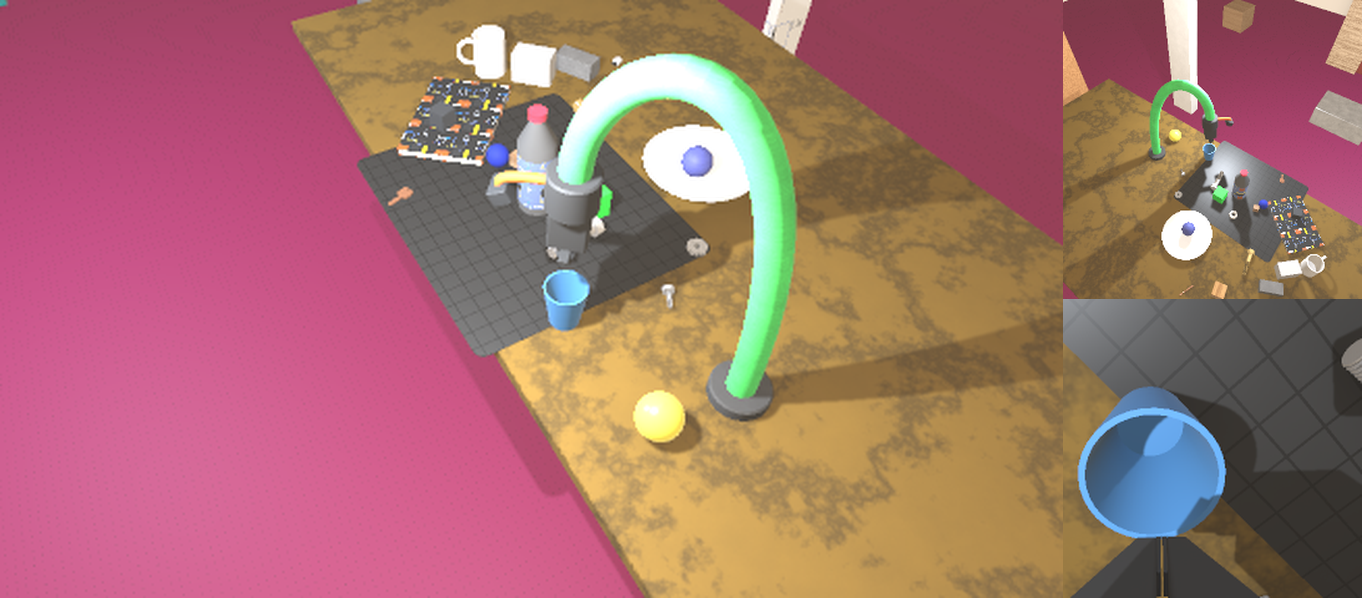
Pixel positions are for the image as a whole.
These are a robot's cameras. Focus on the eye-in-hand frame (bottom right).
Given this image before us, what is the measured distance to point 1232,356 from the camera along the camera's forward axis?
241 millimetres

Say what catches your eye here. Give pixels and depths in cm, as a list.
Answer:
- cup (1151, 467): 24.2 cm

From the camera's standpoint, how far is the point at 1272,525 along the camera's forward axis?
293 millimetres

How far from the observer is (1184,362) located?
23.8cm

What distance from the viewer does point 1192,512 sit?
19.7 centimetres

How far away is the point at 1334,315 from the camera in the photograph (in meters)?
0.24

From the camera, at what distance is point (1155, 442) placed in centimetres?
25.0

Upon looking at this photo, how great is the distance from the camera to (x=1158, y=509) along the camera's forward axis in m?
0.21
